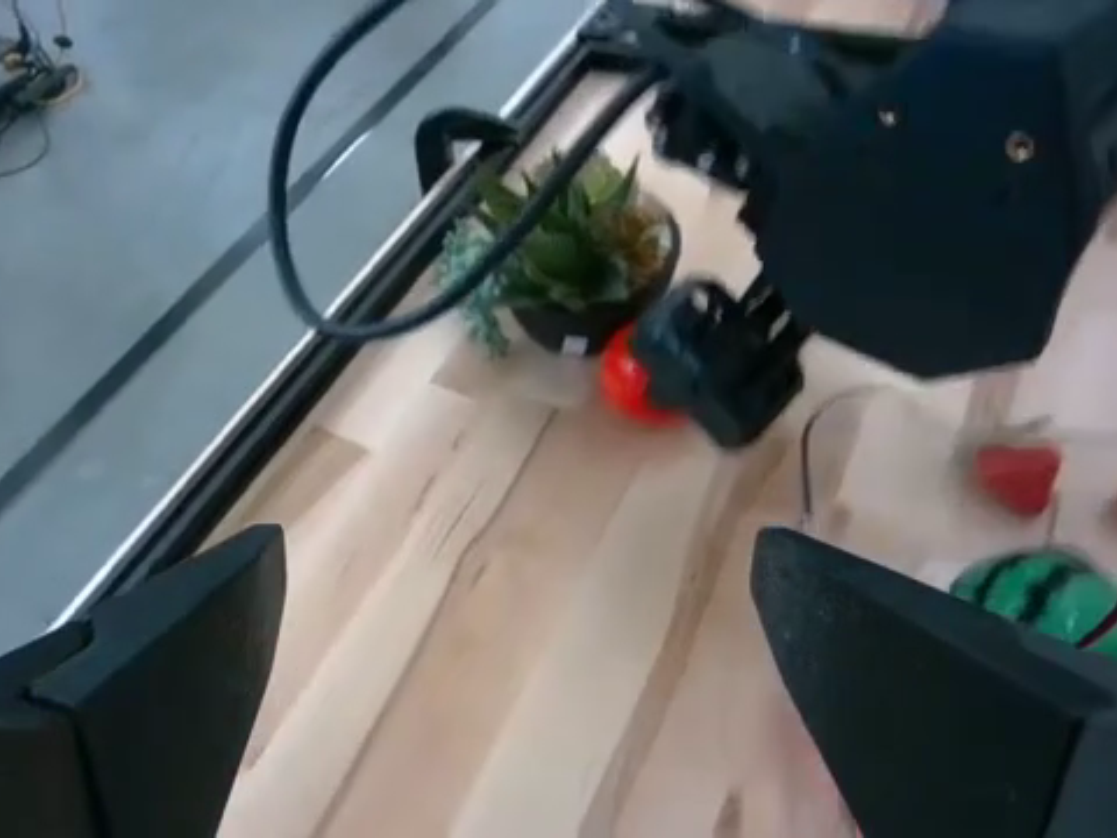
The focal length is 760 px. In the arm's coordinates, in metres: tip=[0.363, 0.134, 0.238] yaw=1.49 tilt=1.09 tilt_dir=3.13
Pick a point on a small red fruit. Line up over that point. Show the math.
Small red fruit: pixel (1018, 469)
Spot straight below the gripper: below the picture
Offset right in the picture ≈ 0.214 m
Offset up in the picture ≈ 0.147 m
Picture right, in the arm's axes = (cos(yaw), sin(yaw)) = (cos(1.49), sin(1.49)) = (0.081, 0.997)
Picture up, in the arm's axes = (-sin(yaw), cos(yaw)) = (-0.997, 0.081)
Move = offset right × picture right + offset up × picture up = 0.214 × (0.081, 0.997) + 0.147 × (-0.997, 0.081) = (-0.129, 0.225) m
Goal = tip + move = (0.363, 0.134) + (-0.129, 0.225) = (0.234, 0.359) m
Distance to move = √((-0.129)² + 0.225²) = 0.259 m
Lined up before moving (within 0.02 m)? 0.259 ≥ 0.02, so no
